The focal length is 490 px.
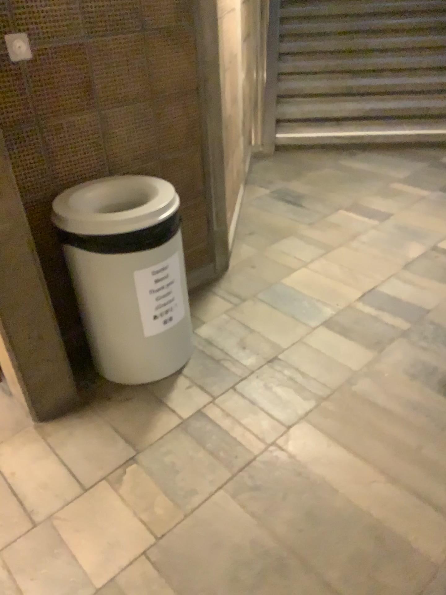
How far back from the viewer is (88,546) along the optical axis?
4.65 ft

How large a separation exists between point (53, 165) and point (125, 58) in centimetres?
51

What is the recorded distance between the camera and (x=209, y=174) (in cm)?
240

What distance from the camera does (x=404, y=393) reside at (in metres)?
1.87

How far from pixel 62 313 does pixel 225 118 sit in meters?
1.55

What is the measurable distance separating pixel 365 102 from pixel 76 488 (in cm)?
430

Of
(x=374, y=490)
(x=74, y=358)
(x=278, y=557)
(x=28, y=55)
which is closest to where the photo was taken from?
(x=278, y=557)

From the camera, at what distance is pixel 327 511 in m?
1.47

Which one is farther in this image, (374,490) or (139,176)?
(139,176)

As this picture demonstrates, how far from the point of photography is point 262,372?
202cm

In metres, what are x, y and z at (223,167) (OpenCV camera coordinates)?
(0.01, -0.70, 2.74)

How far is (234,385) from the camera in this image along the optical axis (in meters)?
1.96

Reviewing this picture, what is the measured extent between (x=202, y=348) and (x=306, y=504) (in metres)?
0.86

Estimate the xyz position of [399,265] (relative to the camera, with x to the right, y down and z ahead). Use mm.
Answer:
(983, -144, 2689)

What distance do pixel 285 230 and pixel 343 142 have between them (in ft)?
6.07

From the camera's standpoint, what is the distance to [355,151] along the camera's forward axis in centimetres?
438

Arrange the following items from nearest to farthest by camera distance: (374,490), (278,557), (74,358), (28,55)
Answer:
(278,557) < (374,490) < (28,55) < (74,358)

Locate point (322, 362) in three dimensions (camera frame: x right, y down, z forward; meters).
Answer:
(0.43, 0.30, 2.05)

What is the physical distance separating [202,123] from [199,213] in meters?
0.44

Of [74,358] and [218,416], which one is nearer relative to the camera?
[218,416]

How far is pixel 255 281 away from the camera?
2.62 meters

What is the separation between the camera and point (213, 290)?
2.57 m

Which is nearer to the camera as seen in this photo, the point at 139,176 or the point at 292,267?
the point at 139,176
